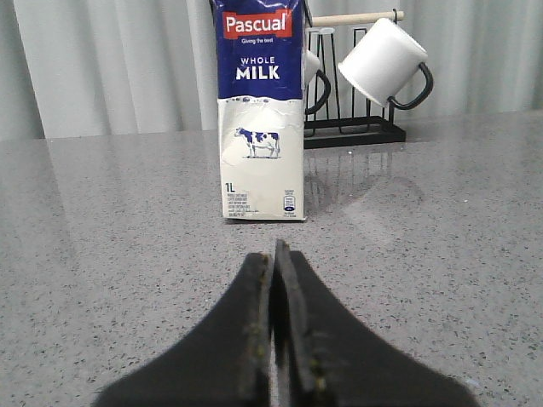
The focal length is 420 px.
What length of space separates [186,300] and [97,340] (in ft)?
0.188

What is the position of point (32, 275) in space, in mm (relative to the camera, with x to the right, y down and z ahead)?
(-183, 55, 327)

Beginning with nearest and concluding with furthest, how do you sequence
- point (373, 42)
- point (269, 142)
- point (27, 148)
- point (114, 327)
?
point (114, 327)
point (269, 142)
point (373, 42)
point (27, 148)

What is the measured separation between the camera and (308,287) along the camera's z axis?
0.318 ft

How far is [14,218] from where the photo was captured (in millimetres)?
437

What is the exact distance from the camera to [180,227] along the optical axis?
0.388 m

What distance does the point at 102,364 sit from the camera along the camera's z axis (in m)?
0.234

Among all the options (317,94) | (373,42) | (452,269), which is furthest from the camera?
(317,94)

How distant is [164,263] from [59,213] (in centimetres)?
18.1

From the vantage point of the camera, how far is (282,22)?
12.46 inches

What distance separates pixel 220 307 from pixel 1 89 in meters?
0.845

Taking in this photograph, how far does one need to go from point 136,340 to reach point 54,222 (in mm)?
224

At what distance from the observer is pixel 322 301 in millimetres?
90

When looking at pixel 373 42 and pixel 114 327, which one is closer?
pixel 114 327

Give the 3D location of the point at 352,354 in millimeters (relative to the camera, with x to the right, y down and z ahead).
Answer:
(13, 24, 69)

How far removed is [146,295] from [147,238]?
91mm

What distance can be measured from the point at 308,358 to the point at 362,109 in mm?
736

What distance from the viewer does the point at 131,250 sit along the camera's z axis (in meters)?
0.353

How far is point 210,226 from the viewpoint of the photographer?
15.27 inches

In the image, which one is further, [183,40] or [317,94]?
[183,40]

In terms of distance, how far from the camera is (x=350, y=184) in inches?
18.34

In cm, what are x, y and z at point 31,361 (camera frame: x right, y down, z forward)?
(-13.5, 8.8, 24.0)
